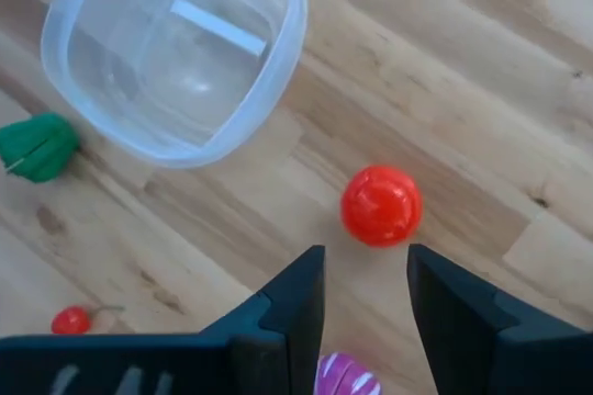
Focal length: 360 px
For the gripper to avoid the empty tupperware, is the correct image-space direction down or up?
Down.
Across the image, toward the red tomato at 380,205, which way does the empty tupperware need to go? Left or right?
Right.
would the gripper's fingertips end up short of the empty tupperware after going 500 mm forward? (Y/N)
N.
